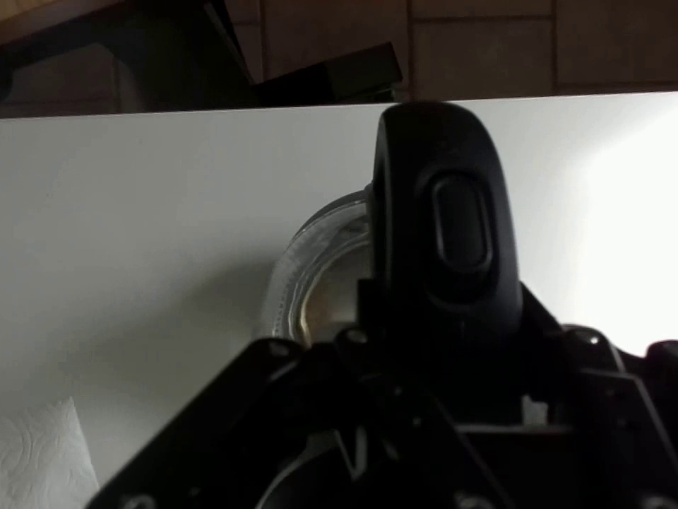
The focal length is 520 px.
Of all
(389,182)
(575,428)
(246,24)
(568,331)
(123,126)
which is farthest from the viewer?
(246,24)

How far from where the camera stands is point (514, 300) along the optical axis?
142 millimetres

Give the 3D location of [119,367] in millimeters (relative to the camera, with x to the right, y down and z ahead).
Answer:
(-165, 85, 390)

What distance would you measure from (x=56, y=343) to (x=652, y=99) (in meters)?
0.474

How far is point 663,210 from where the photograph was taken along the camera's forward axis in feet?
1.260

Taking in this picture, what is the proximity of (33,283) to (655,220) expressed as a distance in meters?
0.463

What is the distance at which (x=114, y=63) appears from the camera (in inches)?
44.30

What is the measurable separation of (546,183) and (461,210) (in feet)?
0.861

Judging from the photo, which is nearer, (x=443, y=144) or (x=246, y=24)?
(x=443, y=144)

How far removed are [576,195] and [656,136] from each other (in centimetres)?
7.1

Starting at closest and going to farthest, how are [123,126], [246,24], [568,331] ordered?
1. [568,331]
2. [123,126]
3. [246,24]

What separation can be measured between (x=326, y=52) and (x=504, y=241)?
3.467ft

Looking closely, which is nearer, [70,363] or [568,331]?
[568,331]

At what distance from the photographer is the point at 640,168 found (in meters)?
0.381

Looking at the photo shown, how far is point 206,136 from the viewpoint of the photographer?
37.7 cm

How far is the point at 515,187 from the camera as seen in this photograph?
381mm

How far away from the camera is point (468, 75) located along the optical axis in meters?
1.114

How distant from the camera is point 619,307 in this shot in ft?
1.282

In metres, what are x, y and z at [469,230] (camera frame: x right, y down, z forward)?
(0.037, -0.007, 0.147)

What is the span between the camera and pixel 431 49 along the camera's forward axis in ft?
3.642

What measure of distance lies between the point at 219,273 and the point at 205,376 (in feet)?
0.260

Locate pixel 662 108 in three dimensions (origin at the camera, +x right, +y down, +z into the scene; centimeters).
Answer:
(23.6, -10.7, 37.7)

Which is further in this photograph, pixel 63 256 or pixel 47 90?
pixel 47 90
